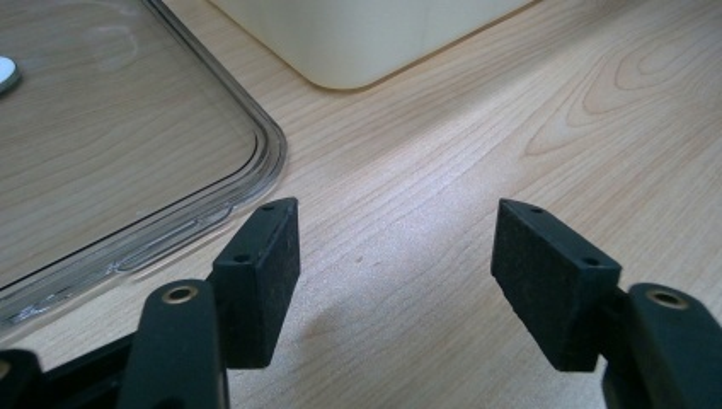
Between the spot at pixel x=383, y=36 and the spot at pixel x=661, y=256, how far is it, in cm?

14.0 cm

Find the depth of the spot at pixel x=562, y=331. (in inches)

2.7 in

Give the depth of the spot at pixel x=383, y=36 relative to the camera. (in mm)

167 mm

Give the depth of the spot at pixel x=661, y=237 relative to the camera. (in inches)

5.3 in

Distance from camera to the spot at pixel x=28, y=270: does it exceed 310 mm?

no

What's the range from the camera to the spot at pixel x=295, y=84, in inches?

7.5 in

